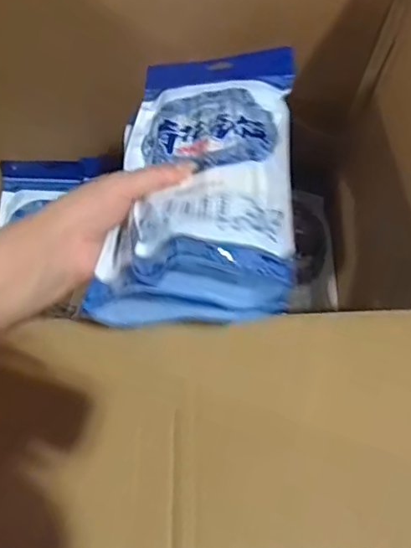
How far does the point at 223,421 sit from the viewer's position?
39.9 centimetres

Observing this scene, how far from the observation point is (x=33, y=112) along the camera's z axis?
105.3 centimetres

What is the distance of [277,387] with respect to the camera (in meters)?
0.42

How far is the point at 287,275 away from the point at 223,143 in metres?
0.14

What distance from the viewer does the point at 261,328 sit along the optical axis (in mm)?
452

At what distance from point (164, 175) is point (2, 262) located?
136 mm

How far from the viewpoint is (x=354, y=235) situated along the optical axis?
31.11 inches

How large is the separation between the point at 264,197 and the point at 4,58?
2.417 feet

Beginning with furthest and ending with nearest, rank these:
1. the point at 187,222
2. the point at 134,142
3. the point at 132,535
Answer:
the point at 134,142, the point at 187,222, the point at 132,535

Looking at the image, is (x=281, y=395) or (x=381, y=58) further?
(x=381, y=58)

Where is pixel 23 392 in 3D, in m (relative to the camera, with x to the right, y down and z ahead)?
(-0.130, 0.085, 0.409)

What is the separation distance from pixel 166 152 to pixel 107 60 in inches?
26.25

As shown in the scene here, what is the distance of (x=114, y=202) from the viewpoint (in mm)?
417

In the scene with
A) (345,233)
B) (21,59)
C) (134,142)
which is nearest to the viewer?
(134,142)

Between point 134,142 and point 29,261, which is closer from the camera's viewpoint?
point 29,261

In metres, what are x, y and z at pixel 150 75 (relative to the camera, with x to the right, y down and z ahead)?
(-0.057, -0.203, 0.596)

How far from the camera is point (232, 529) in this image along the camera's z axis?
0.35m

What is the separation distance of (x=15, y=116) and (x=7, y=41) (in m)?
0.13

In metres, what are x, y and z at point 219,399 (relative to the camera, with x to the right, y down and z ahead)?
(0.010, 0.090, 0.410)

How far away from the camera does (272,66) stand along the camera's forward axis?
56.8 cm

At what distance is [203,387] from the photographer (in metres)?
0.41

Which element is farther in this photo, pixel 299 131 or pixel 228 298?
pixel 299 131

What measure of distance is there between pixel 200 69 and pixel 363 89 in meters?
0.23
